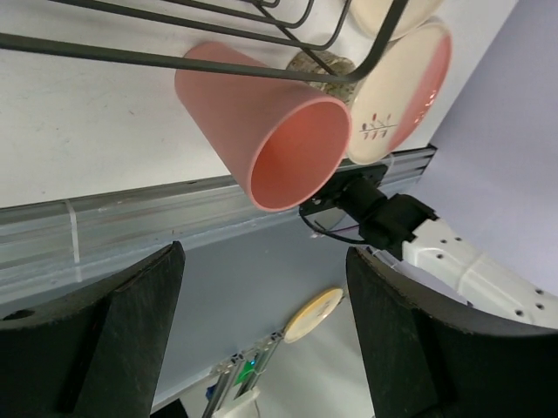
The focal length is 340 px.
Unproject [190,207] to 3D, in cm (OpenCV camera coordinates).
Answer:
(-9.6, -0.4, 37.5)

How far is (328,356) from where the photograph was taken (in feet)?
3.67

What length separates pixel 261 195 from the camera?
234 mm

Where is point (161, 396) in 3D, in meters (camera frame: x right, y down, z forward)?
(-0.230, 0.369, 0.671)

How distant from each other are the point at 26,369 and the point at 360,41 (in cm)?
40.5

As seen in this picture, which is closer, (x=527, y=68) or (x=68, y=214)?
(x=68, y=214)

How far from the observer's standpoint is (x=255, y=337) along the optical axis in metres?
0.80

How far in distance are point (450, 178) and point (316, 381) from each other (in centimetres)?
75.5

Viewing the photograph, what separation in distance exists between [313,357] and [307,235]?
0.68 meters

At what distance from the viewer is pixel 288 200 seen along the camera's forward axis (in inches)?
9.91

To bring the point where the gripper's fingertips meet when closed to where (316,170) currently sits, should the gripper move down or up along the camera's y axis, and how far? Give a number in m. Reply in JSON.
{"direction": "up", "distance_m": 0.049}

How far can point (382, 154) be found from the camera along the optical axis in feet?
1.85

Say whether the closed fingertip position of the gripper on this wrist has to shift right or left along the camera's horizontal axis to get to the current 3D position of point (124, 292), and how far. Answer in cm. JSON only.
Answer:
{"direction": "left", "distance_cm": 3.6}

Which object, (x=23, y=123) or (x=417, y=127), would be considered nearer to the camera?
(x=23, y=123)

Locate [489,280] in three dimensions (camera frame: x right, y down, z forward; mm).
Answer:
(258, 85, 411)

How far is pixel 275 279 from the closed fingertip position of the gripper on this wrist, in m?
0.51

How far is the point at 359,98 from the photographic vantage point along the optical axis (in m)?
0.43

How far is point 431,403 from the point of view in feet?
0.23

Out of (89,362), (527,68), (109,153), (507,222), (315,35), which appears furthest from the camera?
(507,222)

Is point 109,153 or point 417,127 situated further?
point 417,127

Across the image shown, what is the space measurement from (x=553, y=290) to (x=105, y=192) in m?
0.76

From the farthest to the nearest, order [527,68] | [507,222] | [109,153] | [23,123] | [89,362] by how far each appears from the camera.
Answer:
[507,222] → [527,68] → [109,153] → [23,123] → [89,362]

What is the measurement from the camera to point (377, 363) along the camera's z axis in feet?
0.33

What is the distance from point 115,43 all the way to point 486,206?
0.71m

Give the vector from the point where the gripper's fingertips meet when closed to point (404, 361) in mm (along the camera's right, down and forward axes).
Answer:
(36, 18, -69)

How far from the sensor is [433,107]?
602mm

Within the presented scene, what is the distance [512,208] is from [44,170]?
743 millimetres
